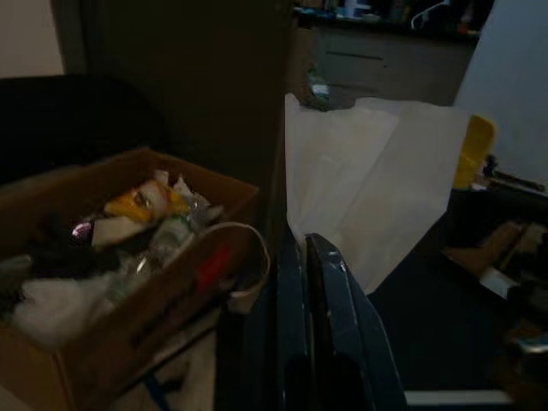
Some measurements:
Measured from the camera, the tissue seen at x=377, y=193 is 13.3 cm away.
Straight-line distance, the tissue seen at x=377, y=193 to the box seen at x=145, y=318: 41.3 cm.
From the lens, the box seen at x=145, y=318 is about 45.3 cm away.
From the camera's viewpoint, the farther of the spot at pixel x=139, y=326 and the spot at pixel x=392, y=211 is the spot at pixel x=139, y=326.
